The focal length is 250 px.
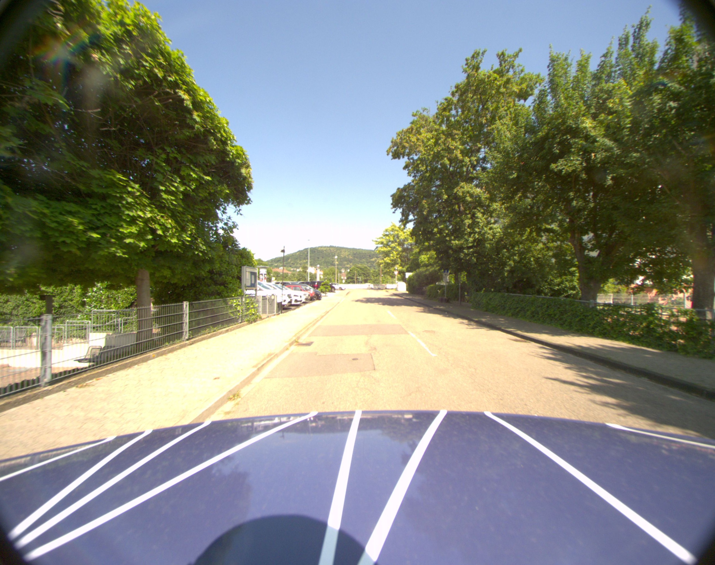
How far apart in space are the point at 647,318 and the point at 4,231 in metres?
23.7

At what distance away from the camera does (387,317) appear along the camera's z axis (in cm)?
1537

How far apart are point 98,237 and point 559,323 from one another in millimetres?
12143

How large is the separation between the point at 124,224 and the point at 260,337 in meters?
4.47

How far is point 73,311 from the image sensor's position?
1284cm

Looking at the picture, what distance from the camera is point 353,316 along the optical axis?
1294 centimetres

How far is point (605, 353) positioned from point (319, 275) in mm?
43008

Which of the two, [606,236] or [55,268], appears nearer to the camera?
[55,268]

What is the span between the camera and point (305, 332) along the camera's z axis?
849 cm

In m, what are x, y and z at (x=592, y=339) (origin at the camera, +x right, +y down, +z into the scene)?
(6.84, 1.59, 7.35)

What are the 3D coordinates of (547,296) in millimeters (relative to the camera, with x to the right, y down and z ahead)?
(10699, 650, 14231)

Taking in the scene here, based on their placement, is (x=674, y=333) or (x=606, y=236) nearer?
(x=674, y=333)

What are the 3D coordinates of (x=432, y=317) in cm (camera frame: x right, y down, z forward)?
(487, 211, 1655)

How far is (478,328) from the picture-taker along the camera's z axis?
1169 centimetres

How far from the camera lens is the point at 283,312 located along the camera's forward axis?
13882mm

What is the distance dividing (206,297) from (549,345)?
36.7ft

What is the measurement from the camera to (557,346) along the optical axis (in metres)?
8.19

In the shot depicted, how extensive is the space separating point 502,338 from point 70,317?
20.2 m

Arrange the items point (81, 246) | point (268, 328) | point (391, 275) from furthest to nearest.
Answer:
point (391, 275) > point (268, 328) > point (81, 246)

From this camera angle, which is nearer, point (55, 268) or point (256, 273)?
point (55, 268)

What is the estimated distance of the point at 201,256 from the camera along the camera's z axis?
19.4 ft

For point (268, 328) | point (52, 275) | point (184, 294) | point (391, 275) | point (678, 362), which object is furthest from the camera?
point (391, 275)

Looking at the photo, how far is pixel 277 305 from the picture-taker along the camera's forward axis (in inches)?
460
